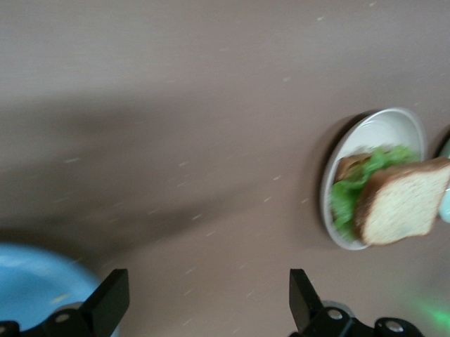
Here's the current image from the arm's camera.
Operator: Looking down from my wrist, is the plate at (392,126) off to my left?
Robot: no
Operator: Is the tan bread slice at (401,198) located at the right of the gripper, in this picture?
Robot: yes
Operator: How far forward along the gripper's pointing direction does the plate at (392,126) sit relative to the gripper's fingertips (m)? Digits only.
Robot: 0.223
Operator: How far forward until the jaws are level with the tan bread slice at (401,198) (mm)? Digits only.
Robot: 163
